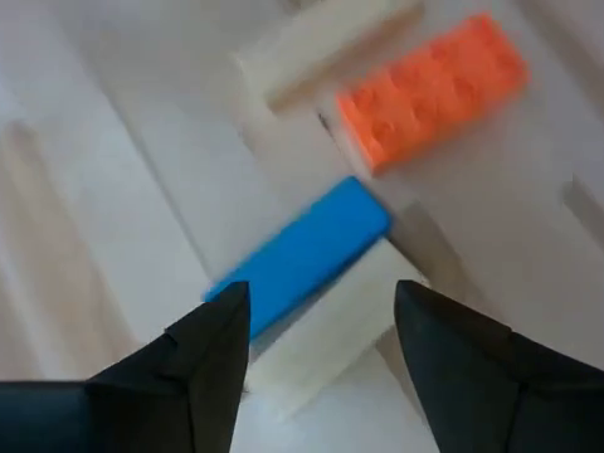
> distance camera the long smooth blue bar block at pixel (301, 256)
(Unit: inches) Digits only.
6.1
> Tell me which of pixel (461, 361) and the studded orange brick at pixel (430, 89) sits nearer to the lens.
pixel (461, 361)
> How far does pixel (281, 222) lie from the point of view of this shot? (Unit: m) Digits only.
0.174
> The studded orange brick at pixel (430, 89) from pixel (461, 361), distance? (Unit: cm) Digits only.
10.9
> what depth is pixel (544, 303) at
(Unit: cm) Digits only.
15.6
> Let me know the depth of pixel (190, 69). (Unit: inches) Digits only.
7.5
